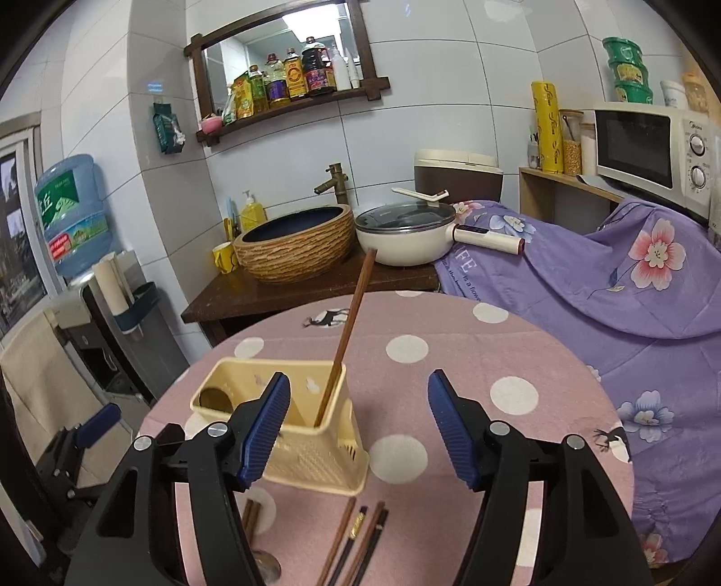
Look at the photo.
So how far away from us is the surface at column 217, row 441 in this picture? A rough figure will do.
0.07 meters.
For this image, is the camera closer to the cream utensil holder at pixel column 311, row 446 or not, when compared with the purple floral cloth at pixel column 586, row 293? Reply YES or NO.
YES.
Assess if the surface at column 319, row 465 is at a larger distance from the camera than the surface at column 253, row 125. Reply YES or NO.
NO.
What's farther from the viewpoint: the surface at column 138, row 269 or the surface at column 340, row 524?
The surface at column 138, row 269.
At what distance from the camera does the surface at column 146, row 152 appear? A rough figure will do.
0.58 meters.
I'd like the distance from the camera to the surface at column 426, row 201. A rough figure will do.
0.74 meters.
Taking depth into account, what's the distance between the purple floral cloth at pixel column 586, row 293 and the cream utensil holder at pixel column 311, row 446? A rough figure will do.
0.62 meters.
